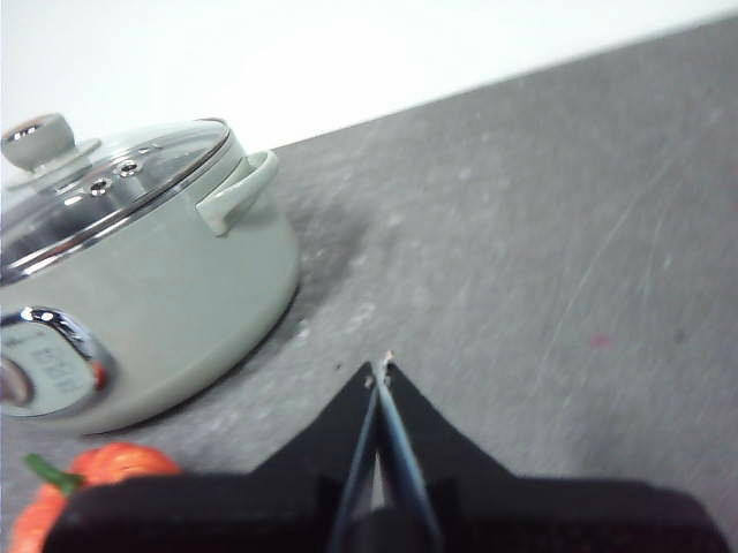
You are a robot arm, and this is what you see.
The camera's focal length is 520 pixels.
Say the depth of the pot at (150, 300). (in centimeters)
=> 30.8
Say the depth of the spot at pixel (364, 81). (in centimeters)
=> 76.0
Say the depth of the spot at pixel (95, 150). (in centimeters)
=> 37.4
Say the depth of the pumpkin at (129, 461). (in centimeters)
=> 26.0
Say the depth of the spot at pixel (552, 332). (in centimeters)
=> 29.8
